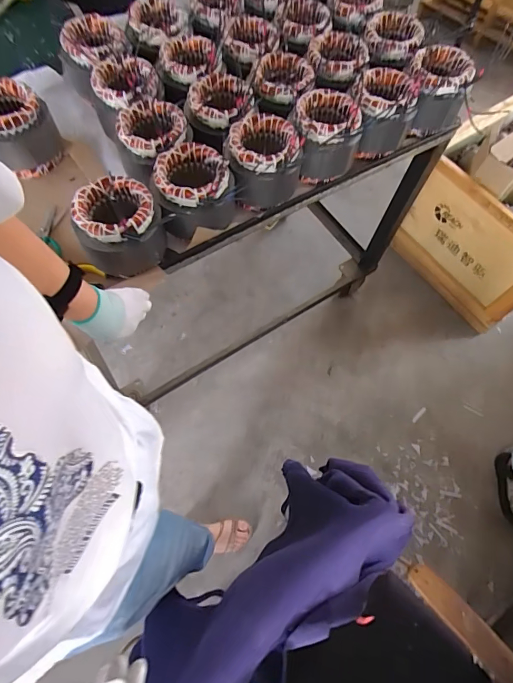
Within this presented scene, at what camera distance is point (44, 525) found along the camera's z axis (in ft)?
0.863

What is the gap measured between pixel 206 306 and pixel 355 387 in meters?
0.756

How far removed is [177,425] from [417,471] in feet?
3.107

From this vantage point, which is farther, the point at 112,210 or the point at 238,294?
the point at 238,294

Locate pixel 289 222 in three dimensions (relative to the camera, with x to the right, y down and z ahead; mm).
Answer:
(167, -594, 1904)

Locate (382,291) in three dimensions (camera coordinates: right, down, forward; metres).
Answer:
(0.614, -0.245, 1.852)

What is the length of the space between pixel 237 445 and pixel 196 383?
0.968 feet

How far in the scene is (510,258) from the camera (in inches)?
52.61

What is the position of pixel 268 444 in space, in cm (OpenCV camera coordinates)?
(4.6, 40.2, 148.7)

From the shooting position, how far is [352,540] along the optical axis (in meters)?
0.495

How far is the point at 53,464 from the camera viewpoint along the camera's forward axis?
0.258 metres

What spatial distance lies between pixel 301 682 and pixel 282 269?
1.524m

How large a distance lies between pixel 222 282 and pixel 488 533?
147.0 cm

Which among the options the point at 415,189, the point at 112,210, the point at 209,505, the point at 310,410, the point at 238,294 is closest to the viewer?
the point at 112,210

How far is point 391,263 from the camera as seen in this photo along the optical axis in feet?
5.954

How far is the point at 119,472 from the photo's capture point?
353 millimetres

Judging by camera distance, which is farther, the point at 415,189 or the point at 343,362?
the point at 343,362

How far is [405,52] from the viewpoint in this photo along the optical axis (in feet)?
2.849

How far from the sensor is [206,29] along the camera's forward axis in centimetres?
90.4

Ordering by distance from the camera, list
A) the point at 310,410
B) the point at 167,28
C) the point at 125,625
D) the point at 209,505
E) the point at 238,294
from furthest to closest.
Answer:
the point at 238,294, the point at 310,410, the point at 209,505, the point at 167,28, the point at 125,625

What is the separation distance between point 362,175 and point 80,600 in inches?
36.70

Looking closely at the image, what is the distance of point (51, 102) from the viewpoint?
3.162ft
